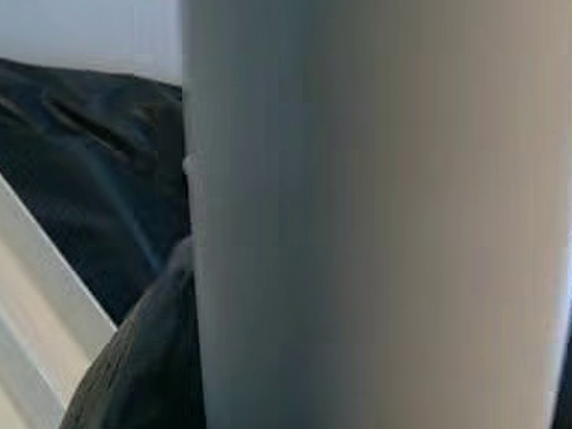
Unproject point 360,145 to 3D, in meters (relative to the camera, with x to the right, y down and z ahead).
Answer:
(0.007, -0.006, 0.055)

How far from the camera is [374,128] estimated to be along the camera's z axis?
0.177 feet

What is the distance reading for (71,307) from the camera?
1.106 ft

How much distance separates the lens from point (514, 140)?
2.16 inches

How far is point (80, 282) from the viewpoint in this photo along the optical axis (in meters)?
0.35

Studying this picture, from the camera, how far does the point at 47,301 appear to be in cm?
33.5

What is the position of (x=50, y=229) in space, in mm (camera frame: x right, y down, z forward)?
(-150, 10, 390)

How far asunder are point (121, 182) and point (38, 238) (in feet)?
0.43

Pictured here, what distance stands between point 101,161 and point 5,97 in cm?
9.5

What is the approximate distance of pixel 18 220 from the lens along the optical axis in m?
0.36

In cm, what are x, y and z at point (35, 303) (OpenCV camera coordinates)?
(-13.6, 4.8, 33.1)

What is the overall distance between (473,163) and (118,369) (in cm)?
4.2

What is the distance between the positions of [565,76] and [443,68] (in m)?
0.01

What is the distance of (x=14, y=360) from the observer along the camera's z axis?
0.30 meters

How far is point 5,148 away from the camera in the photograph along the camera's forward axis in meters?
0.44

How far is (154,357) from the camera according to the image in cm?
6.5

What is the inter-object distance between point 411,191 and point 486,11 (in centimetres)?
1.7
